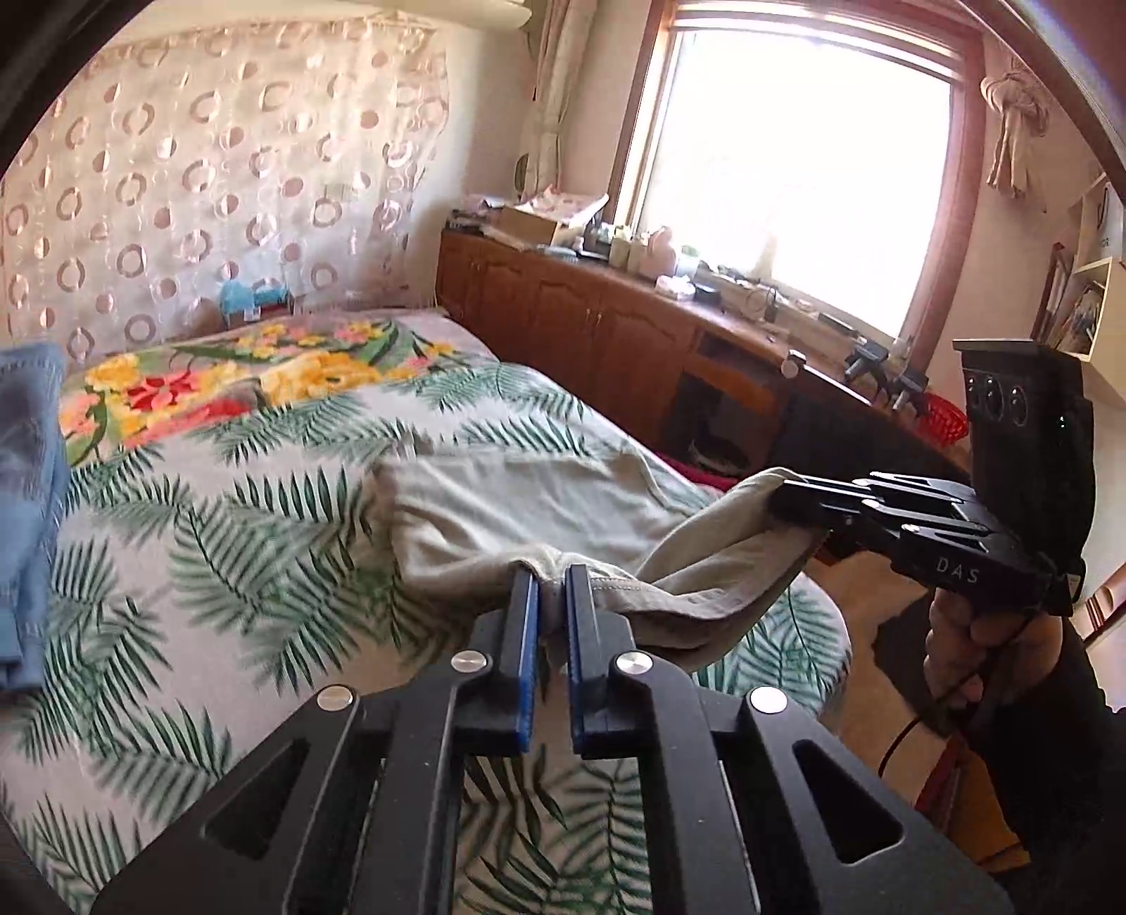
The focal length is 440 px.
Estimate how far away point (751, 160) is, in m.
1.29
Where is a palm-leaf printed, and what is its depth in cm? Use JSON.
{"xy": [526, 433], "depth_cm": 39.7}
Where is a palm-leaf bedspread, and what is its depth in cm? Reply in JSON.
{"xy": [224, 576], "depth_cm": 20.2}
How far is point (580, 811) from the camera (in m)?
0.15
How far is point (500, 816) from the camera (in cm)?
14.7
